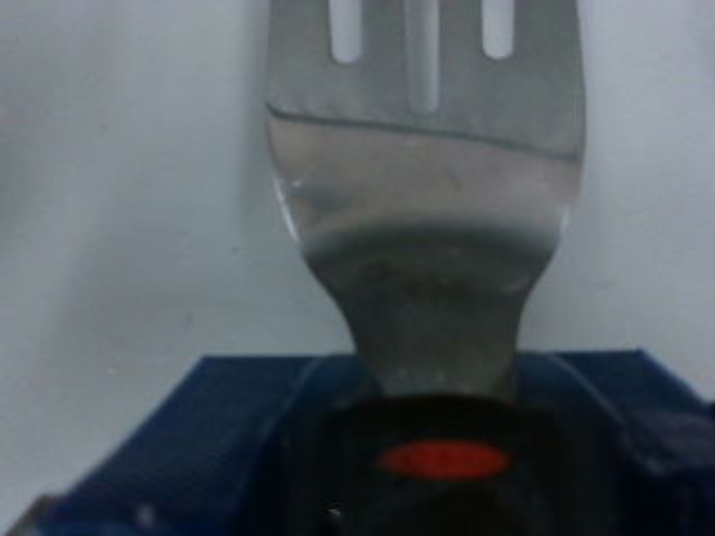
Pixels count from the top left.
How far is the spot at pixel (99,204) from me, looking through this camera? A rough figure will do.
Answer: 14 cm
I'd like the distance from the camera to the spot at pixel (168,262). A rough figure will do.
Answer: 14 cm
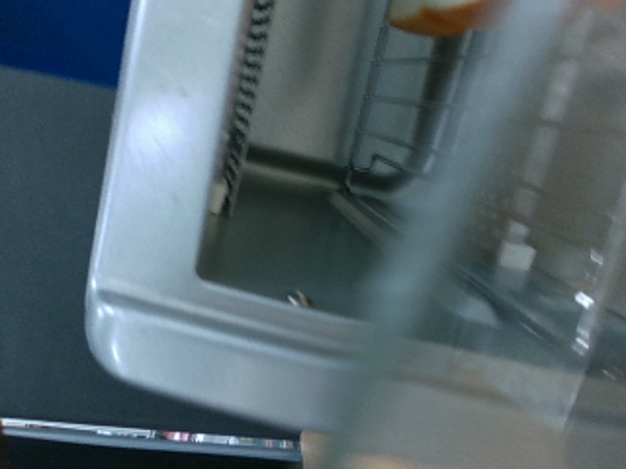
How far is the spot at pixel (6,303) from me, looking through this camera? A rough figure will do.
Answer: 58 cm
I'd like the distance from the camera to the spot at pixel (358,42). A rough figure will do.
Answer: 34 cm
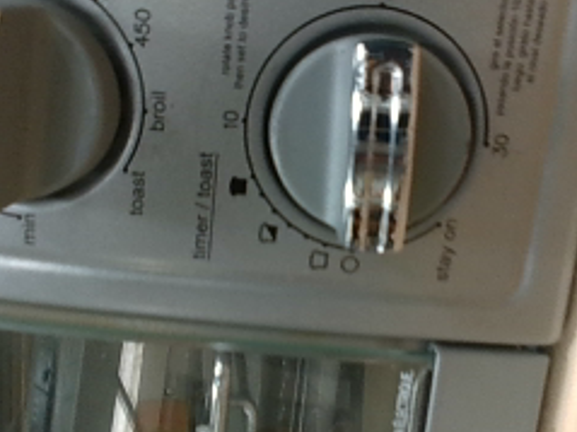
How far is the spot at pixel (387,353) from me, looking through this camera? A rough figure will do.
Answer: 15 cm
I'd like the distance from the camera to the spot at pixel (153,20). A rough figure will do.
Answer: 13 cm
